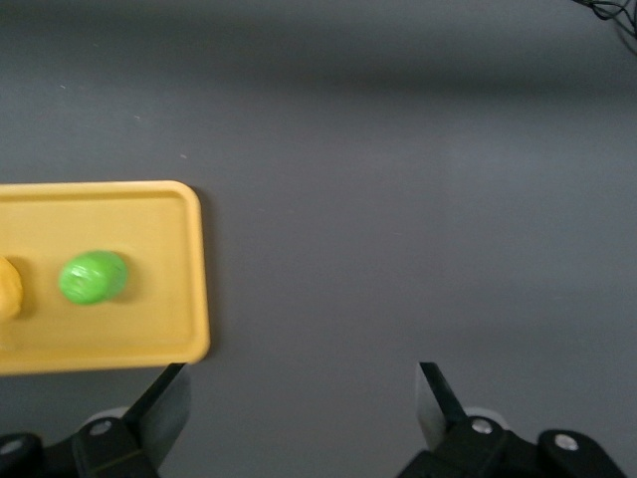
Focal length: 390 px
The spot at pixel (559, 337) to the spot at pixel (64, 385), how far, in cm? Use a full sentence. The distance separating the spot at pixel (559, 337) and the spot at pixel (64, 385) is roughly 79.1 cm.
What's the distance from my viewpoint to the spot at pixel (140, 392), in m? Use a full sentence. Along the camera's viewing axis, the spot at pixel (140, 392) is 0.589 m out.
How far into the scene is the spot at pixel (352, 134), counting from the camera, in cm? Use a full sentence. From the viewpoint of this photo, the spot at pixel (352, 134) is 56.8 cm away.
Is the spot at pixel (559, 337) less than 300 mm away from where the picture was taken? no
